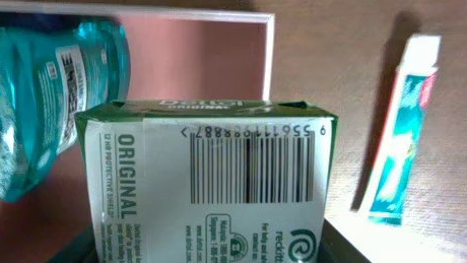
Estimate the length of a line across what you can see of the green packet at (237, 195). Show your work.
Real size ≈ 5.0 cm
Opposite edges: (89, 195), (325, 195)
Size in pixels = 325 - 89 = 236 px
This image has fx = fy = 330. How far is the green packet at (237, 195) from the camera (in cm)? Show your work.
Distance from the camera = focal length * real size / size in pixels = 330 * 5.0 / 236 = 7.0 cm
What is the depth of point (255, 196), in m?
0.069
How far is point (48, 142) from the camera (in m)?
0.151
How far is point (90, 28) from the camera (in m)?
0.210
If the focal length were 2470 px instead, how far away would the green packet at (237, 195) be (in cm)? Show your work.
Distance from the camera = focal length * real size / size in pixels = 2470 * 5.0 / 236 = 52.3 cm
